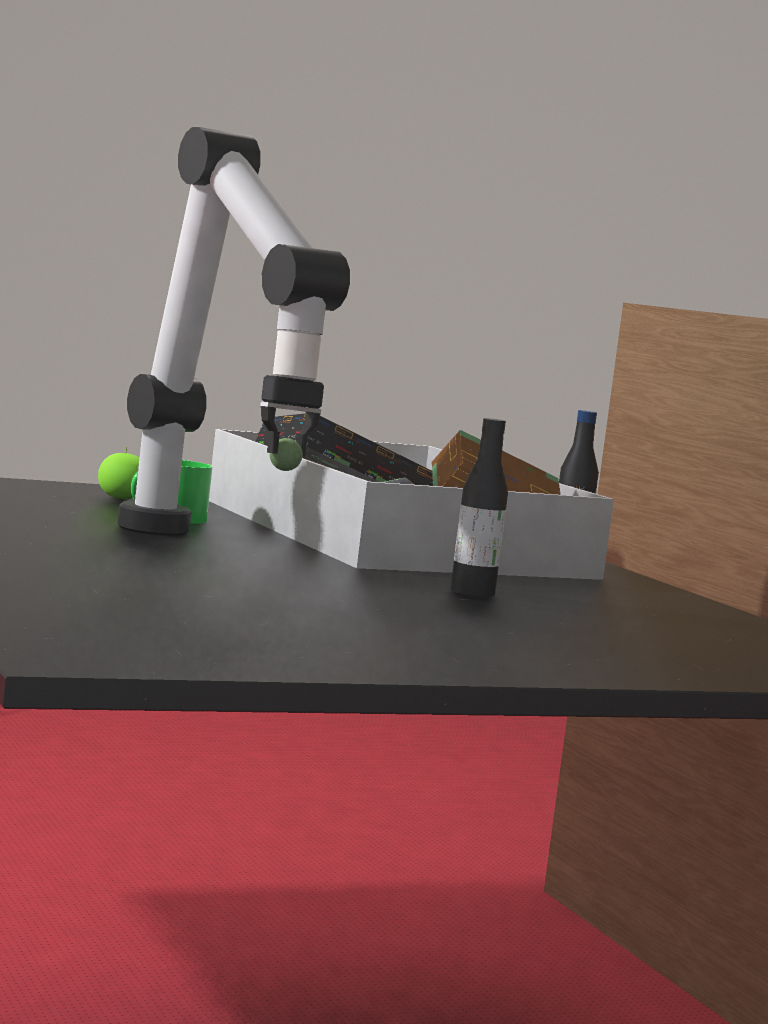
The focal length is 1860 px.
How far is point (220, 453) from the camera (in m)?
3.045
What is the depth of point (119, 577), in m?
2.254
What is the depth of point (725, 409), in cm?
318.3
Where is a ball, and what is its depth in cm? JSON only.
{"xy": [287, 455], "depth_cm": 239.1}
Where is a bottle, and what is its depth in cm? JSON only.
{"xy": [482, 517], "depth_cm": 242.6}
